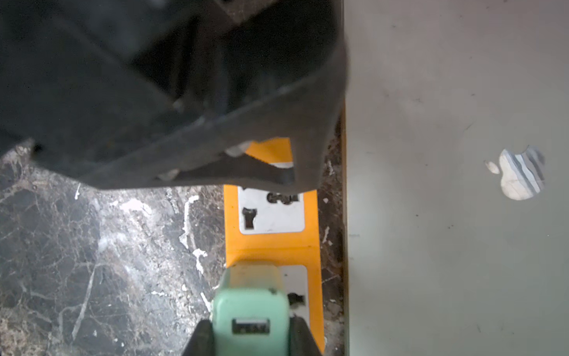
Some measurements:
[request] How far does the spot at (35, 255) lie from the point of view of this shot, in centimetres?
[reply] The camera is 14.6 cm from the spot at (35, 255).
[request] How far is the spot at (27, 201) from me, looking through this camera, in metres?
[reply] I'd say 0.146 m.
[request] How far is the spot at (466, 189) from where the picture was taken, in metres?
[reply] Somewhere near 0.174 m.
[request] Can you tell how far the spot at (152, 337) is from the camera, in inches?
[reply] The depth is 6.2 in.
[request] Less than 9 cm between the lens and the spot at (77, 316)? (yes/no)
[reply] no
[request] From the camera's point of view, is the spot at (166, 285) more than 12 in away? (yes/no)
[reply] no
